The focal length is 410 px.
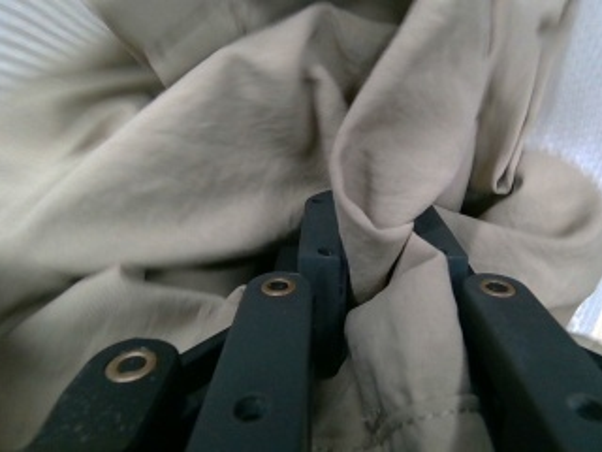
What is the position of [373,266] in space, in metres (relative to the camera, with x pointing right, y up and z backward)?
(0.015, -0.008, -0.084)

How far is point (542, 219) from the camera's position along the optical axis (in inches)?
4.31

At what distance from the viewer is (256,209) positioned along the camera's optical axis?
105mm

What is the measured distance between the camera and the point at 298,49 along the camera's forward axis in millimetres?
104

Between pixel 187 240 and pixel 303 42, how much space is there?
0.198 ft

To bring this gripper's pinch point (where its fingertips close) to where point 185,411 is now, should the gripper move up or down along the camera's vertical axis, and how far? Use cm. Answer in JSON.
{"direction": "down", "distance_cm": 2.2}

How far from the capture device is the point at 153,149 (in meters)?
0.099

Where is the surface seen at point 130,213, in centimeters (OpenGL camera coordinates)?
(-4.1, 0.3, -10.2)

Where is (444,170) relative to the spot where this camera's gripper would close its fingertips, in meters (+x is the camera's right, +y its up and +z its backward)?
(0.012, 0.019, 0.021)

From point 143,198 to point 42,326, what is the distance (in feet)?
0.129

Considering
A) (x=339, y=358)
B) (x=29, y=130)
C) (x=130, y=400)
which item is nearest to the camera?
(x=130, y=400)

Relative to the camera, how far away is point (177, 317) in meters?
0.106

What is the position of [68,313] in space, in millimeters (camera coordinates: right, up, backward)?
(-55, -21, -103)

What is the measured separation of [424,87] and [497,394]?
63mm

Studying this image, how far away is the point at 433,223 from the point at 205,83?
0.205ft

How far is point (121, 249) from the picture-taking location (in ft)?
0.342

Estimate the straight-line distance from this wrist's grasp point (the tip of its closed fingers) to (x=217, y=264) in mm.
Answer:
43

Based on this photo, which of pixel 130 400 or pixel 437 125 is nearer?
pixel 130 400

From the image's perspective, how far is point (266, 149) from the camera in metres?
0.103

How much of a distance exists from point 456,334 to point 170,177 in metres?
0.073

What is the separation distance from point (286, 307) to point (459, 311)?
0.032 meters

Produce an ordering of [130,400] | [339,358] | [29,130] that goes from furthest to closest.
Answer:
[29,130]
[339,358]
[130,400]

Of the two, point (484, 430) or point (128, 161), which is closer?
point (484, 430)

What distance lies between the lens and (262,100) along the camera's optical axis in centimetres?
10.0

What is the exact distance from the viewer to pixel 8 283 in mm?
103

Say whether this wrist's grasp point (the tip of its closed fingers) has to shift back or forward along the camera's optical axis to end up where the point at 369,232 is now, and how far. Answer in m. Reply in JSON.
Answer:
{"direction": "back", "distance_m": 0.028}

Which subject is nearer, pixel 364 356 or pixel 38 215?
pixel 364 356
